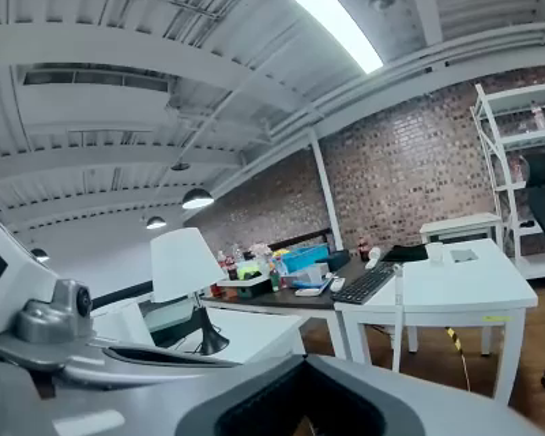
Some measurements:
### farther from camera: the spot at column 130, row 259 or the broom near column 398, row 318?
spot at column 130, row 259

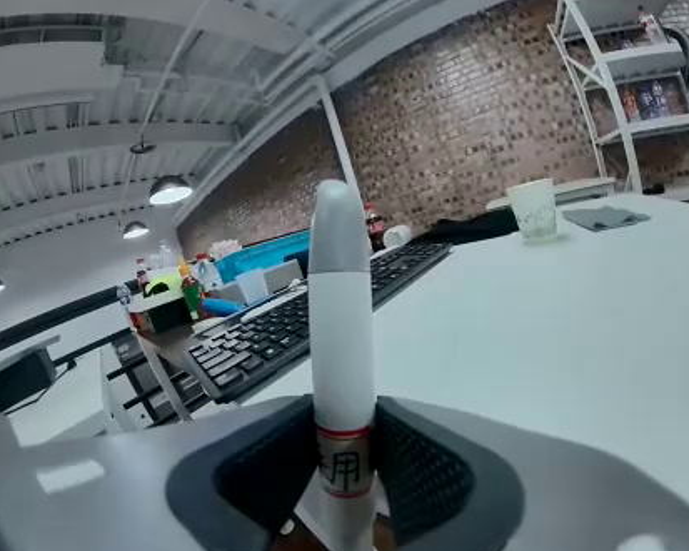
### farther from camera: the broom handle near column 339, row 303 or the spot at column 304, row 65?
spot at column 304, row 65

